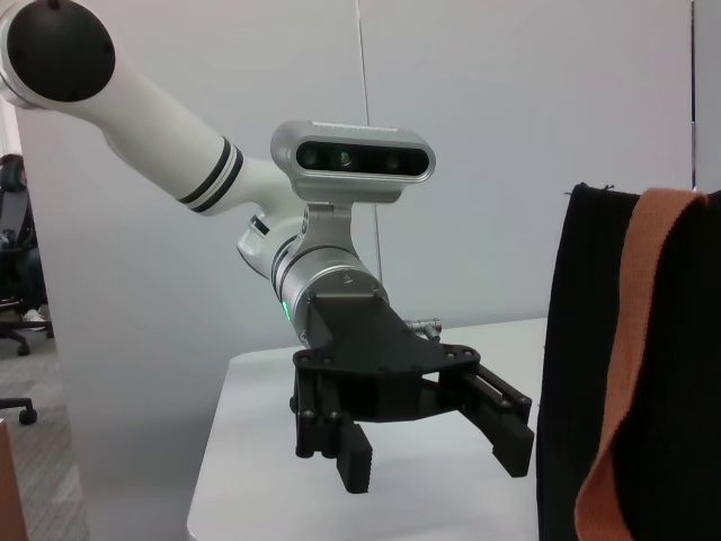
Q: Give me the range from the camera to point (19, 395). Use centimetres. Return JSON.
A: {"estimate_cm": 290.3}
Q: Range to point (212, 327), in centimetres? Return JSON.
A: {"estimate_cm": 84.5}
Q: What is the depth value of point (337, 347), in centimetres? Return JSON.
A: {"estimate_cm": 35.5}
